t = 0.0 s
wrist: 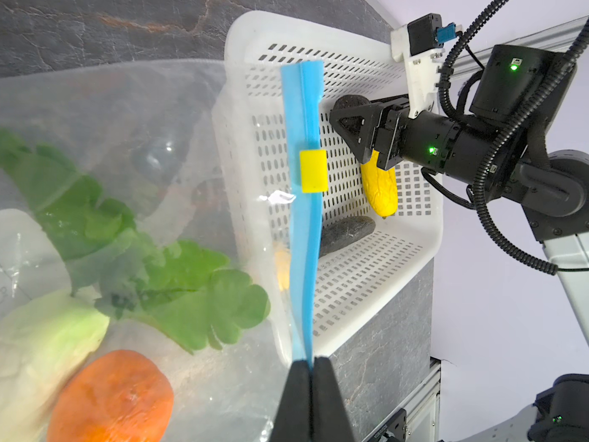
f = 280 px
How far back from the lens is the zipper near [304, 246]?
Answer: 3.6 in
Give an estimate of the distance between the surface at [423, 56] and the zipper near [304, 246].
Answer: 11.5 in
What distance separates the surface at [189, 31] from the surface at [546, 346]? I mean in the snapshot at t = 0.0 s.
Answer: 33.4 in
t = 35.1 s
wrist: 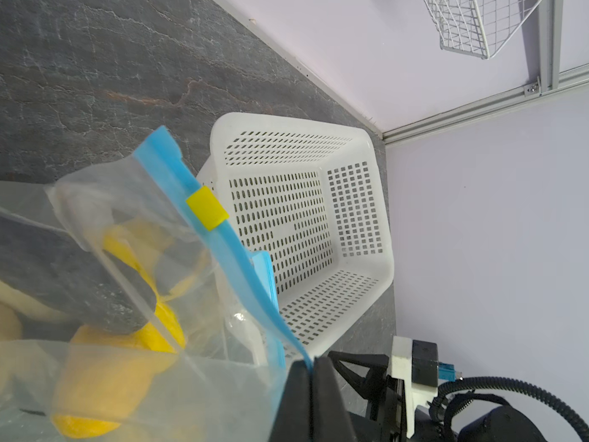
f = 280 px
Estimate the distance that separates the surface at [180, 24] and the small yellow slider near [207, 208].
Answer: 14.5 in
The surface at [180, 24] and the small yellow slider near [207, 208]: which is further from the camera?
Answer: the surface at [180, 24]
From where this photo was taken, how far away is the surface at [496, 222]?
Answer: 27.2 in
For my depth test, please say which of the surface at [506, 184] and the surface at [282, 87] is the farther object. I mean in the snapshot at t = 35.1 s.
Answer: the surface at [506, 184]
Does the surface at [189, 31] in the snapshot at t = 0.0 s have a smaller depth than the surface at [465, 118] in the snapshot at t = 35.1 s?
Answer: yes
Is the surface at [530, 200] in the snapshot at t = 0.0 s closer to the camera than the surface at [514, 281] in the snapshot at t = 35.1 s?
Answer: yes
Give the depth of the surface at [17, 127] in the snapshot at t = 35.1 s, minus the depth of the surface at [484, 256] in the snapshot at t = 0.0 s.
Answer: -17.1 in
